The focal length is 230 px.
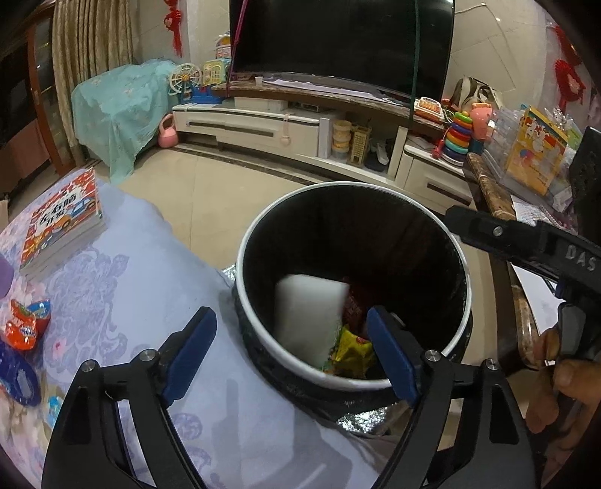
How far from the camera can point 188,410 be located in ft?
0.36

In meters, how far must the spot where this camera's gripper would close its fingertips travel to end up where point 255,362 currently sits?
0.05

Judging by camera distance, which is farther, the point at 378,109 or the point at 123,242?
the point at 378,109

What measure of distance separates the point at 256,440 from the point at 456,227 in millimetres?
177

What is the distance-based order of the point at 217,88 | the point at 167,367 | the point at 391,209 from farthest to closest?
the point at 217,88, the point at 391,209, the point at 167,367

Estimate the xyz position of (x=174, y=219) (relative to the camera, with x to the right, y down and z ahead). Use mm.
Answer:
(-523, -128, 967)

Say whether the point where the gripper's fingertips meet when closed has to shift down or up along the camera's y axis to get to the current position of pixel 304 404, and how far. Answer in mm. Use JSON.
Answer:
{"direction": "down", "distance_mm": 68}

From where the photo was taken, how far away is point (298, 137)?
1.04 meters

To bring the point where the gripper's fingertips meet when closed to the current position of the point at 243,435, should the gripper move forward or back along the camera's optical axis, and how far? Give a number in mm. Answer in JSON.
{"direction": "back", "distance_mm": 27}

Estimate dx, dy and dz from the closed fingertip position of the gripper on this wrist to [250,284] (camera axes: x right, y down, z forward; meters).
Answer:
(-0.028, -0.008, 0.038)

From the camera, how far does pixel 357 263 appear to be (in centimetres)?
29.0

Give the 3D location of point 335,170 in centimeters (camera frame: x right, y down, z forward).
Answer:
(22.1, -36.4, 105.1)

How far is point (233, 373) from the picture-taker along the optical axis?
129mm

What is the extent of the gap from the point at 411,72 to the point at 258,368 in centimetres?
114.3

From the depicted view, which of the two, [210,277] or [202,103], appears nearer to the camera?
[210,277]

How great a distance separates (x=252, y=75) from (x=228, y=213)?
853 mm

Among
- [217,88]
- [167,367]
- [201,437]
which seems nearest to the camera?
[167,367]

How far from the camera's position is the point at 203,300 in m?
0.17

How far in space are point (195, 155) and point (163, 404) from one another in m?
1.58

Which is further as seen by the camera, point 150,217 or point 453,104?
point 453,104

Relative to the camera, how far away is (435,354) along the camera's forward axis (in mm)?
67

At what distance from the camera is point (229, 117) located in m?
1.13

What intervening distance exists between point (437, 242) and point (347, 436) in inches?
7.32

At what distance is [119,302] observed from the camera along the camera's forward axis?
0.16 meters

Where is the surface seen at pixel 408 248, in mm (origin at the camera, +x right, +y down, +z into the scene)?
(131, 1, 231)

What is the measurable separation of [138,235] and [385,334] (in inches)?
9.74

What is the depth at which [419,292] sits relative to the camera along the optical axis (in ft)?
0.72
